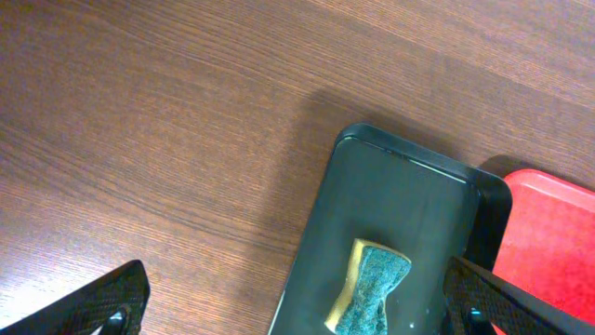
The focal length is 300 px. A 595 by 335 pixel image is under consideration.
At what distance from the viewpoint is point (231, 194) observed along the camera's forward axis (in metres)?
0.306

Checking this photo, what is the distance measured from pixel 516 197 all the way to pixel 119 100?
441 millimetres

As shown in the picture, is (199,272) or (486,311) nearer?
(486,311)

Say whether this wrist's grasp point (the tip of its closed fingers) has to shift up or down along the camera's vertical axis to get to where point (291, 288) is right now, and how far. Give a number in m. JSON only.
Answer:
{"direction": "down", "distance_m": 0.087}

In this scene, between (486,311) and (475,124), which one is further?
(475,124)

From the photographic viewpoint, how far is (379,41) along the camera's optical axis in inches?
13.31

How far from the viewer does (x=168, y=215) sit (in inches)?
11.72

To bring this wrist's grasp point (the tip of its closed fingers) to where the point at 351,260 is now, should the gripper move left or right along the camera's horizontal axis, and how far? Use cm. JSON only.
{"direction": "right", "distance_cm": 5.4}

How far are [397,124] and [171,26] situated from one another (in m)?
0.262

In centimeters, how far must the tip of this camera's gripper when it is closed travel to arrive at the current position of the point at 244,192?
22.0

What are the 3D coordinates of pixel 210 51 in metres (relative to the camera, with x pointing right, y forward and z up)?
(-0.092, 0.315, 0.122)

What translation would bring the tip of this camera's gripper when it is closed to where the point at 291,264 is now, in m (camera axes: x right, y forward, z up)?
(-0.006, 0.213, -0.065)

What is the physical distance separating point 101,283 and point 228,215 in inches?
9.07

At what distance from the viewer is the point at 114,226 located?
0.954 feet

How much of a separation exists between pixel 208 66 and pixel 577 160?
17.32 inches

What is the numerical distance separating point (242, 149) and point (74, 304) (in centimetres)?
25.0

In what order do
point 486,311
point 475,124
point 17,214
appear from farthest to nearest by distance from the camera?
point 475,124
point 17,214
point 486,311

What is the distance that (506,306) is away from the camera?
2.69 inches

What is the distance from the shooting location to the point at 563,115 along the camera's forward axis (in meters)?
0.359

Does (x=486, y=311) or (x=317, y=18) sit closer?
(x=486, y=311)

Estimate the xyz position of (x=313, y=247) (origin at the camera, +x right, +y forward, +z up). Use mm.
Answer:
(15, 310, -82)

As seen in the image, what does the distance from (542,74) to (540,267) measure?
0.227 meters

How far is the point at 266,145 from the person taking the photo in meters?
0.314

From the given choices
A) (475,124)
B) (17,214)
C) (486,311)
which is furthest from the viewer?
(475,124)

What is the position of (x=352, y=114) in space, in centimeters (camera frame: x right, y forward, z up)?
(5.9, 32.8, 5.8)

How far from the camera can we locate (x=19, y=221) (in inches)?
11.08

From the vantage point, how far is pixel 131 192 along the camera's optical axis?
0.295 metres
